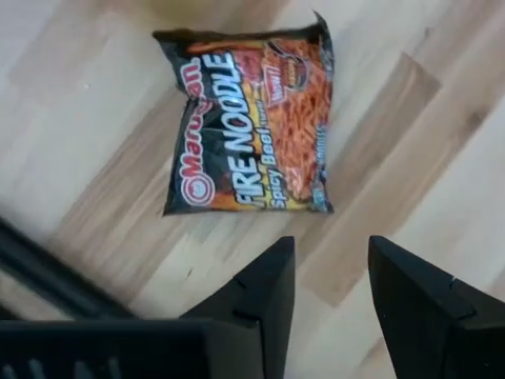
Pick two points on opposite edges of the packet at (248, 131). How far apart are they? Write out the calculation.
Actual size ≈ 11.2 cm
Endpoints: (243, 35), (253, 208)
Apparent size = √((253 - 243)² + (208 - 35)²) = 173 px
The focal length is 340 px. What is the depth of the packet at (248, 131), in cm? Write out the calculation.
Depth = focal length × actual size / apparent size = 340 × 11.2 / 173 = 22.0 cm
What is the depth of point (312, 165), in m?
0.23
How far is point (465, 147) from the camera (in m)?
0.27
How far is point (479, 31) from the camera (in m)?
0.26
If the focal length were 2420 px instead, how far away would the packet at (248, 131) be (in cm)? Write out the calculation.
Depth = focal length × actual size / apparent size = 2420 × 11.2 / 173 = 156.7 cm
